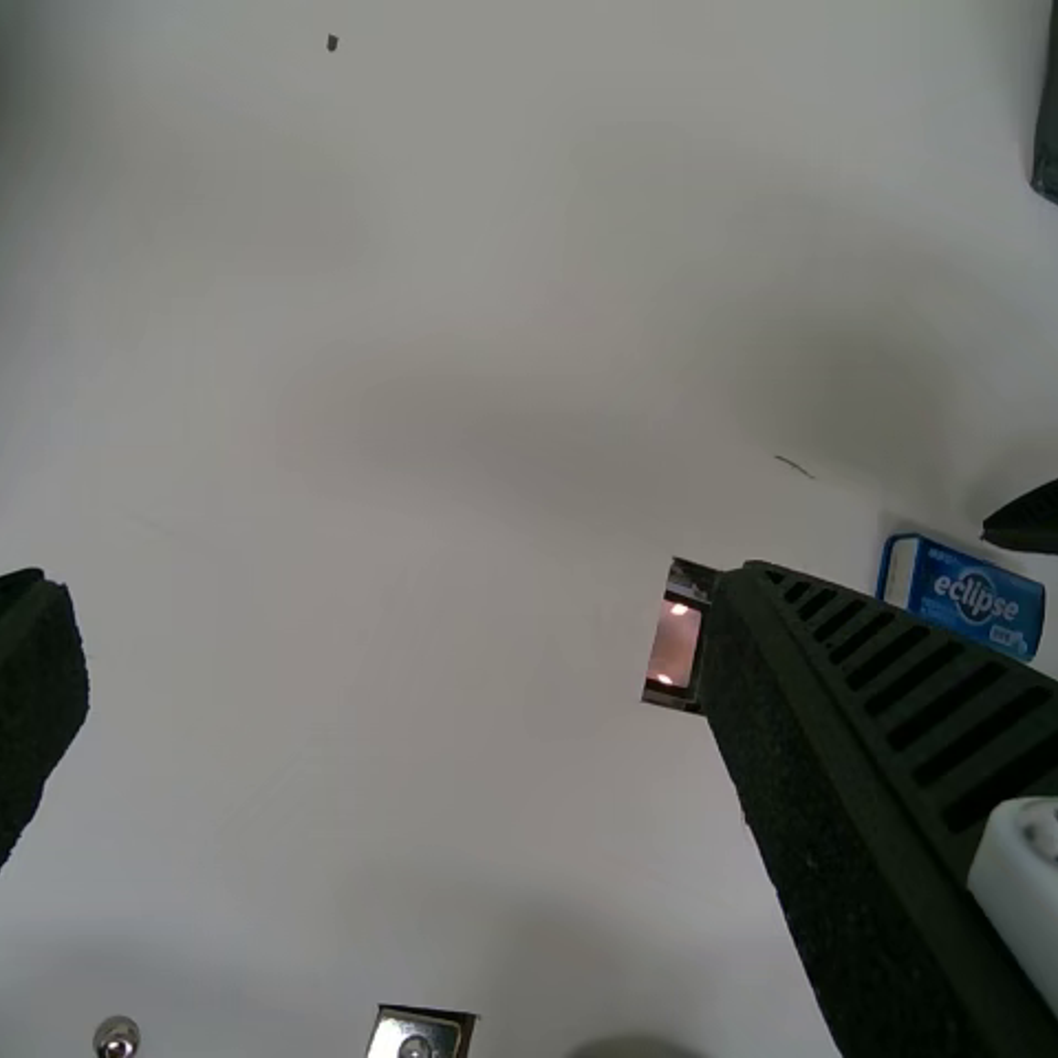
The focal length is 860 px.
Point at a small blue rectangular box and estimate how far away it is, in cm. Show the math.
Location: (962, 594)
Edge pixels: (883, 561), (1042, 626)
Apparent span = √((1042 - 883)² + (626 - 561)²) = 172 px
Physical span ≈ 7.9 cm
Depth = focal length × physical span / apparent span = 860 × 7.9 / 172 = 39.5 cm
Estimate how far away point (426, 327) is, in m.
0.324
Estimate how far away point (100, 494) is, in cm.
28.1
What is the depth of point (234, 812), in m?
0.286
